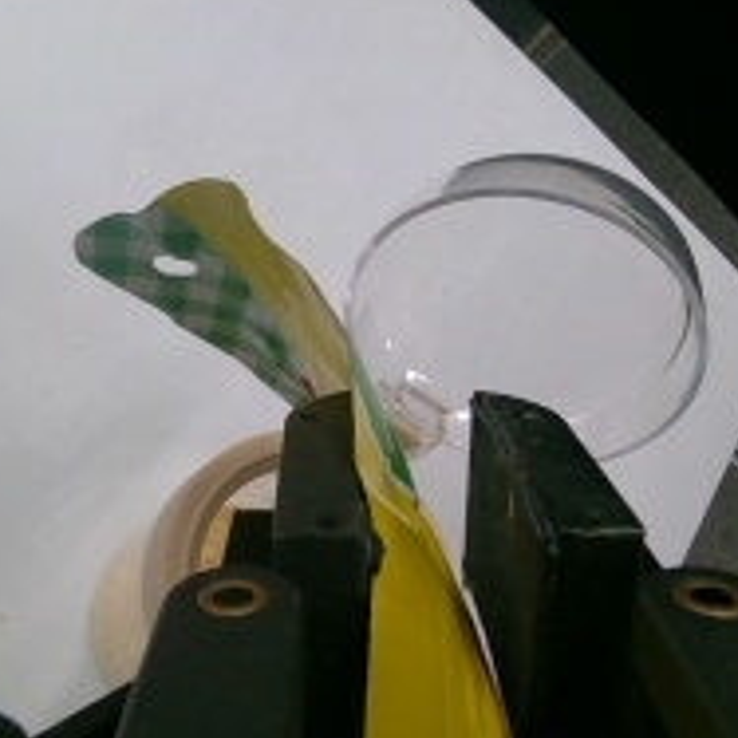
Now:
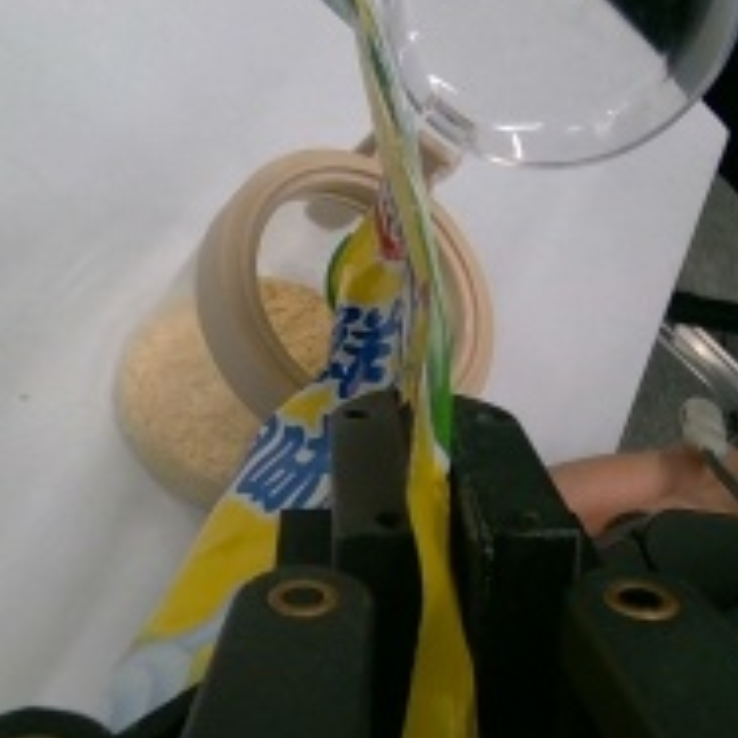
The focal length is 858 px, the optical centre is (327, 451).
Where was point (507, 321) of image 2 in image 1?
hidden
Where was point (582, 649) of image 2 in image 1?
on the gripper
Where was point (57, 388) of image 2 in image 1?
[35, 609]
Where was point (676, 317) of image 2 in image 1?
out of view
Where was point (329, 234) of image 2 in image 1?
hidden
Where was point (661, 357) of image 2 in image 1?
out of view
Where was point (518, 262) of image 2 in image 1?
hidden
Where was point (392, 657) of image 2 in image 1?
on the gripper
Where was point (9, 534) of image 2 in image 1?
out of view
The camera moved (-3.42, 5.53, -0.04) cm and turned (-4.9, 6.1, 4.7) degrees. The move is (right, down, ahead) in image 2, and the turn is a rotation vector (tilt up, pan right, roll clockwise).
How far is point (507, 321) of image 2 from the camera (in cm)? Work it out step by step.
Match in image 1: hidden, so can't triangulate
Depth by eye ~ 36.3 cm
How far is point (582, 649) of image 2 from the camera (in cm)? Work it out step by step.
Match in image 1: it moves with the camera, so can't triangulate
Depth by eye ~ 7.1 cm
